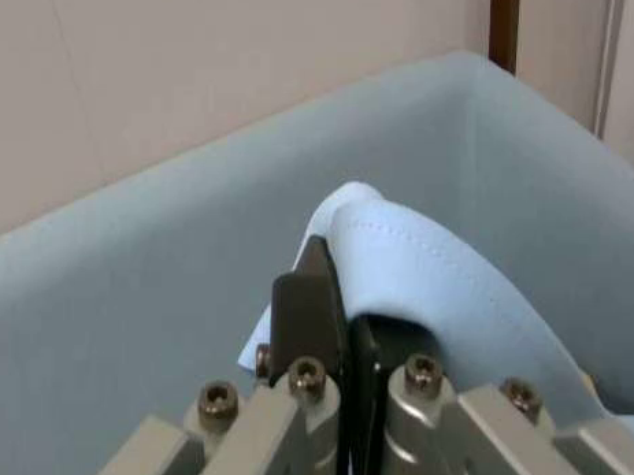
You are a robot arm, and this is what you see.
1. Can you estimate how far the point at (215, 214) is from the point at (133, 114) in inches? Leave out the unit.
6.5
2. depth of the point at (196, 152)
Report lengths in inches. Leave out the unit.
25.1
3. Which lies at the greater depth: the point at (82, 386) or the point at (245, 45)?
point at (245, 45)
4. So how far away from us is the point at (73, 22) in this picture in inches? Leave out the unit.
22.0
